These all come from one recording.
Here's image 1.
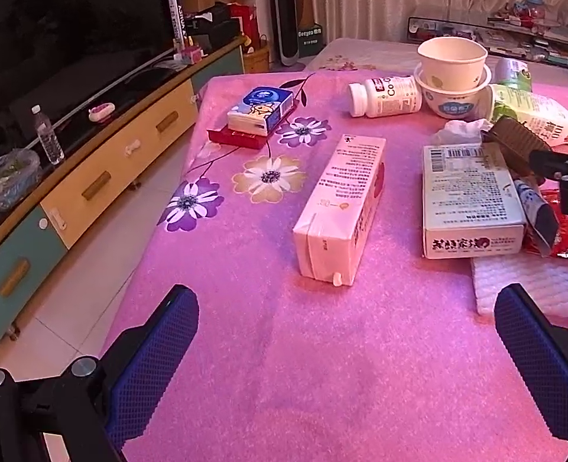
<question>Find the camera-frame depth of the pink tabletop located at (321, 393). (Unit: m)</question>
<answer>0.21 m</answer>
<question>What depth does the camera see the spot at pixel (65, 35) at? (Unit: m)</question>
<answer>1.25 m</answer>
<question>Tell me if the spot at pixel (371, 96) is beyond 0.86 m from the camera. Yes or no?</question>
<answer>No</answer>
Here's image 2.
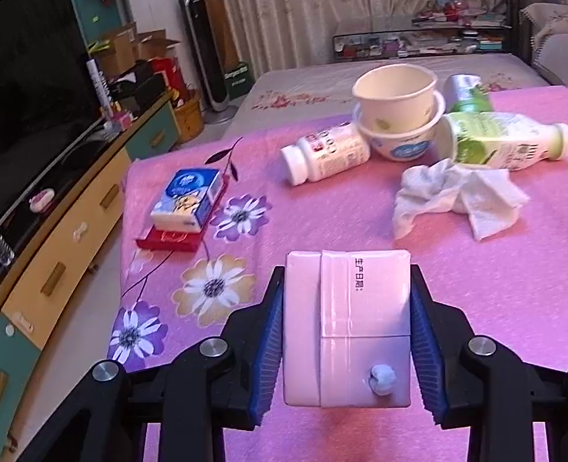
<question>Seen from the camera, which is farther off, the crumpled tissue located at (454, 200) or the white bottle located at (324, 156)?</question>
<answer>The white bottle</answer>
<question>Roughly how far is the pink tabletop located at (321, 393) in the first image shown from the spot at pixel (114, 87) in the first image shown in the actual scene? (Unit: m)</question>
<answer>1.85 m</answer>
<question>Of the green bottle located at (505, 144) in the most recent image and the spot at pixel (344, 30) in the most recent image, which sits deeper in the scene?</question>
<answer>The spot at pixel (344, 30) in the most recent image</answer>
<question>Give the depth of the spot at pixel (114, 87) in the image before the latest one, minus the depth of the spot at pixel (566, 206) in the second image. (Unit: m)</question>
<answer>1.35 m</answer>
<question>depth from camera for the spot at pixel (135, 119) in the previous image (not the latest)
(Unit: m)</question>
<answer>1.45 m</answer>
